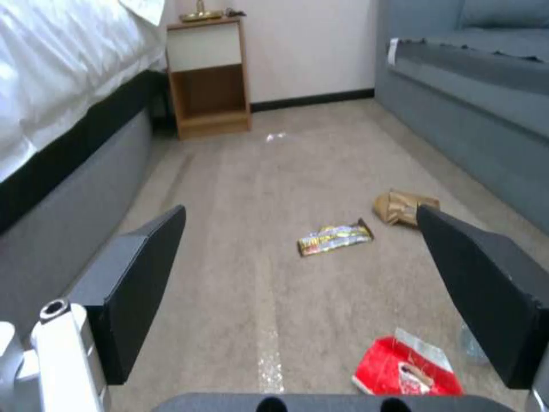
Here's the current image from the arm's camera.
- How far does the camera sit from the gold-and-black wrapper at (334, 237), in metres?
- 0.763 m.
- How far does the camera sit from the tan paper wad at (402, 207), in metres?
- 0.782 m.
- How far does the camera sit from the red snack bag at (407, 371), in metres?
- 0.432 m.
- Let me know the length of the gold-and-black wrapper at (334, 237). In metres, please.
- 0.205 m.
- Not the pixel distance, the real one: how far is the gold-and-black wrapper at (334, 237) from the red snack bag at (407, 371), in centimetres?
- 35.9 cm.
